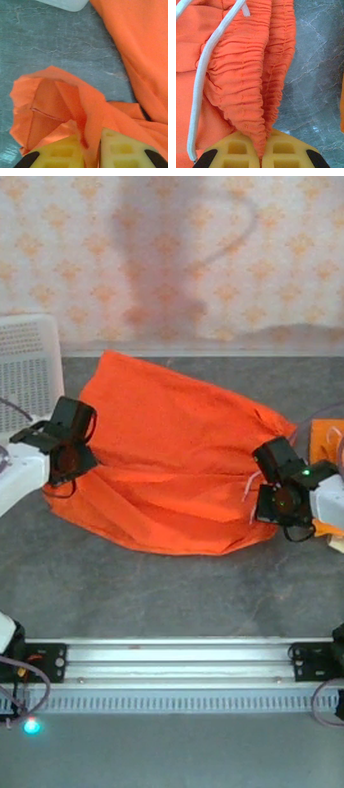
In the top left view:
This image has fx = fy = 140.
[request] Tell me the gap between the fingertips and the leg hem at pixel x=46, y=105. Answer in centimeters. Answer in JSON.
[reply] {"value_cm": 6.9}
